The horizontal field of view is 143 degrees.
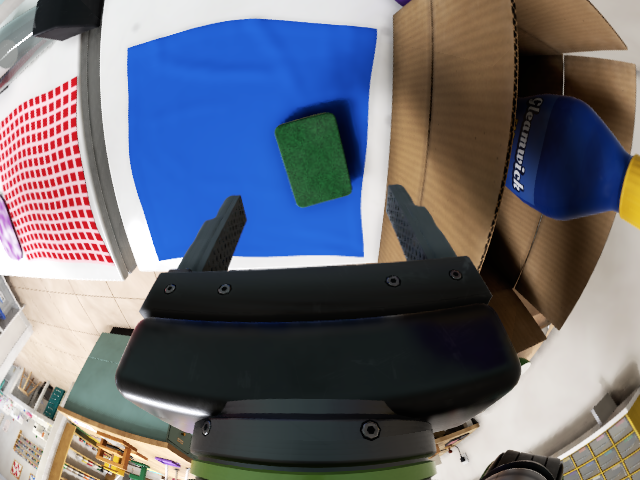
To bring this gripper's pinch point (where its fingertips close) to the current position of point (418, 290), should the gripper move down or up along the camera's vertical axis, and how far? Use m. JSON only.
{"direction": "down", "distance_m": 0.039}

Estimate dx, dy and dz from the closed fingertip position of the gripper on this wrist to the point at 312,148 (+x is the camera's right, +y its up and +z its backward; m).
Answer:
(-0.004, 0.070, -0.091)

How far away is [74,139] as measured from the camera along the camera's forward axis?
0.222m

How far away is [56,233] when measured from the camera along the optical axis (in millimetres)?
280

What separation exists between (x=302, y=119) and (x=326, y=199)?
0.300ft

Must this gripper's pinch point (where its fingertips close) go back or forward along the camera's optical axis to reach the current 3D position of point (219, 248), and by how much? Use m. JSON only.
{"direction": "back", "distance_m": 0.043}

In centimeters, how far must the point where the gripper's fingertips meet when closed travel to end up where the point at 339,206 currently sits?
16.3

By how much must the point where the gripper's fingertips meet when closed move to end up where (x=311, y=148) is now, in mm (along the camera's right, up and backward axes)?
(-5, 70, -91)

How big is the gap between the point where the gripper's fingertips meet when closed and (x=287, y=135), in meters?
0.119

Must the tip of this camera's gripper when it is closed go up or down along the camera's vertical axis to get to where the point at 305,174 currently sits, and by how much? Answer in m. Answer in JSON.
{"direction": "up", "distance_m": 0.045}

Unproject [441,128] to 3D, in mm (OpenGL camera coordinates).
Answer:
(95, 87, -171)

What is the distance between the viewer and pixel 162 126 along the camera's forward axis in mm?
245

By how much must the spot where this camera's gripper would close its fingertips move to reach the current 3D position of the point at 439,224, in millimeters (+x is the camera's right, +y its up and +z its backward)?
(98, -12, -26)

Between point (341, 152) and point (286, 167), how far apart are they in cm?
6.0

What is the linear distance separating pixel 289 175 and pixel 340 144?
63mm

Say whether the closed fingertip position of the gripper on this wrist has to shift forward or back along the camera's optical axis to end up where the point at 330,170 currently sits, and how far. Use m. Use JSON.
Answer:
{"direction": "forward", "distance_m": 0.104}

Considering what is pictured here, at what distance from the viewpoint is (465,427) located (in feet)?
3.696

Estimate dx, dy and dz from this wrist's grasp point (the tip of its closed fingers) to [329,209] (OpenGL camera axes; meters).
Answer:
(0.015, 0.014, -0.160)

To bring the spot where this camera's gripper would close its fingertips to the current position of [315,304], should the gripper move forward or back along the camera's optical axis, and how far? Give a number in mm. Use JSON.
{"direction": "back", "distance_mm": 95}

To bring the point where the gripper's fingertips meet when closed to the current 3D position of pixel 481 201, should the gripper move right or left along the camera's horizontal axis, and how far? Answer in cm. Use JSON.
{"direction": "right", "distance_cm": 10.0}
